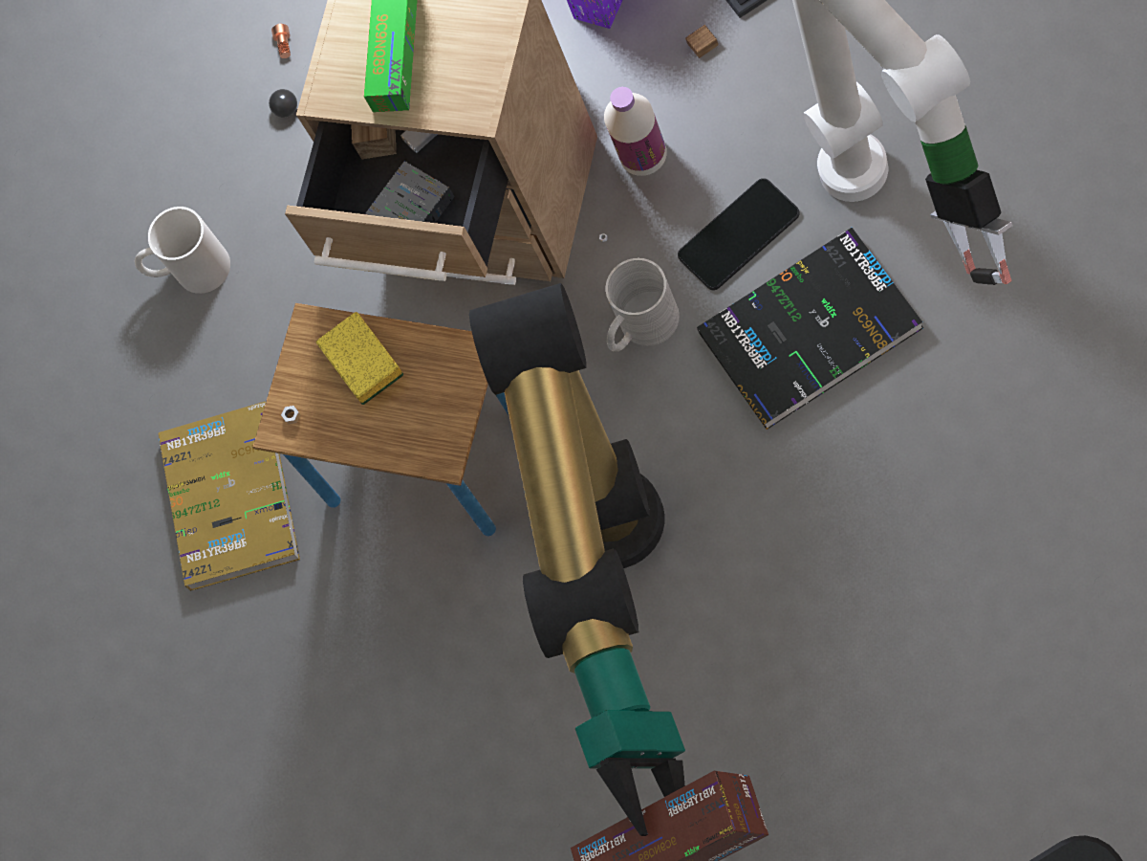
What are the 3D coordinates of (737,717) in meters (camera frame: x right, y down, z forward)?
(0.204, 0.355, 3.165)

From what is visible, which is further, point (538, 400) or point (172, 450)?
point (172, 450)

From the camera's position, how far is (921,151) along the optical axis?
11.095 feet

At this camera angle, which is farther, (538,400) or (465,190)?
(465,190)

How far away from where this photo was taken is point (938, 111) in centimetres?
291.1

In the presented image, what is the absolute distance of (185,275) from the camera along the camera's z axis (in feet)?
11.36

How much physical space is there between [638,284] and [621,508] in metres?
0.37

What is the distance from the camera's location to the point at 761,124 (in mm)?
3442

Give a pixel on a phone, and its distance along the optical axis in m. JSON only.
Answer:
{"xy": [738, 233], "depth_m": 3.383}

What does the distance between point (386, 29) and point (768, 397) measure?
2.240 feet

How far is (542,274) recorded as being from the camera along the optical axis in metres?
3.39

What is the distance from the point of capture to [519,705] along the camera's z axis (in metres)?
3.23

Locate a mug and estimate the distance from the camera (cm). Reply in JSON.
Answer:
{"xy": [185, 251], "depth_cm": 354.4}

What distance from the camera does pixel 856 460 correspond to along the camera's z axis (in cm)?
325.0

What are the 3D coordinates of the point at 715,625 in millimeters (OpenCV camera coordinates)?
(179, 245, 3211)

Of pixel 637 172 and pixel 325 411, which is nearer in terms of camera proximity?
pixel 325 411

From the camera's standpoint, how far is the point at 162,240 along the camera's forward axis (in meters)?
3.48

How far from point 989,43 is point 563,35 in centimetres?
58.8

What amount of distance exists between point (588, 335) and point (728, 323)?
0.630 ft
